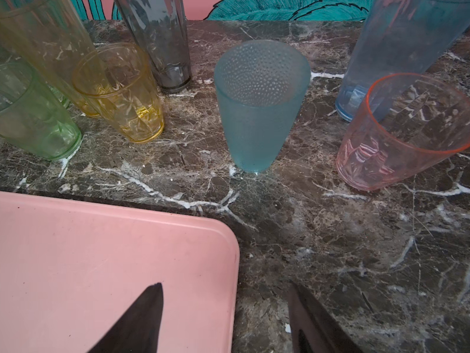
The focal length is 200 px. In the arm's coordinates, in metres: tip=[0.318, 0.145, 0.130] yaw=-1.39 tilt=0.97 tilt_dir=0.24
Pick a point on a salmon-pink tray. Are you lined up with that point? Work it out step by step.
Salmon-pink tray: pixel (51, 265)
Where the gripper would land, going straight down: (232, 297)
Error right in the image ≈ -0.203 m
Error up in the image ≈ 0.031 m
Image right, in the arm's axes = (cos(yaw), sin(yaw)) = (cos(-1.39), sin(-1.39)) = (0.180, -0.984)
Image up, in the arm's axes = (-sin(yaw), cos(yaw)) = (0.984, 0.180)
Move = error right × image right + error up × image up = -0.203 × (0.180, -0.984) + 0.031 × (0.984, 0.180) = (-0.006, 0.205) m
New position = tip + move = (0.318, 0.145) + (-0.006, 0.205) = (0.312, 0.350) m
Length of the move = √((-0.006)² + 0.205²) = 0.205 m
Lined up (within 0.02 m)? 0.205 ≥ 0.02, so no
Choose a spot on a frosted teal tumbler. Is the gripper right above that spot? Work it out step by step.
Frosted teal tumbler: pixel (264, 115)
Where the gripper would land, going straight down: (232, 297)
Error right in the image ≈ 0.033 m
Error up in the image ≈ 0.116 m
Image right, in the arm's axes = (cos(yaw), sin(yaw)) = (cos(-1.39), sin(-1.39)) = (0.180, -0.984)
Image up, in the arm's axes = (-sin(yaw), cos(yaw)) = (0.984, 0.180)
Move = error right × image right + error up × image up = 0.033 × (0.180, -0.984) + 0.116 × (0.984, 0.180) = (0.120, -0.012) m
New position = tip + move = (0.318, 0.145) + (0.120, -0.012) = (0.438, 0.133) m
Length of the move = √(0.120² + (-0.012)²) = 0.121 m
Lined up (within 0.02 m)? 0.121 ≥ 0.02, so no
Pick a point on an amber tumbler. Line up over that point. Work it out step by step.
Amber tumbler: pixel (112, 76)
Where the gripper would land, going straight down: (232, 297)
Error right in the image ≈ -0.146 m
Error up in the image ≈ 0.236 m
Image right, in the arm's axes = (cos(yaw), sin(yaw)) = (cos(-1.39), sin(-1.39)) = (0.180, -0.984)
Image up, in the arm's axes = (-sin(yaw), cos(yaw)) = (0.984, 0.180)
Move = error right × image right + error up × image up = -0.146 × (0.180, -0.984) + 0.236 × (0.984, 0.180) = (0.206, 0.186) m
New position = tip + move = (0.318, 0.145) + (0.206, 0.186) = (0.524, 0.331) m
Length of the move = √(0.206² + 0.186²) = 0.278 m
Already lined up (within 0.02 m)? 0.278 ≥ 0.02, so no
